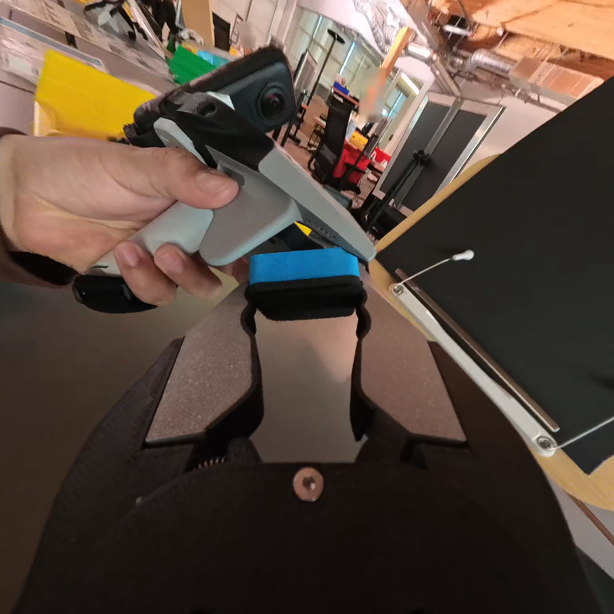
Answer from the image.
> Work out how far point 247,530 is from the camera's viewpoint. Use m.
Close to 0.044 metres.
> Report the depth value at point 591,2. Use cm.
Maybe 332.0 centimetres.
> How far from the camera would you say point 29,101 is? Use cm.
The camera is 37.3 centimetres from point 29,101.
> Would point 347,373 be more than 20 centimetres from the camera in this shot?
Yes.
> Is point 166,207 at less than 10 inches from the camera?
Yes.
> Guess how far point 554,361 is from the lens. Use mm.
Around 249 millimetres.
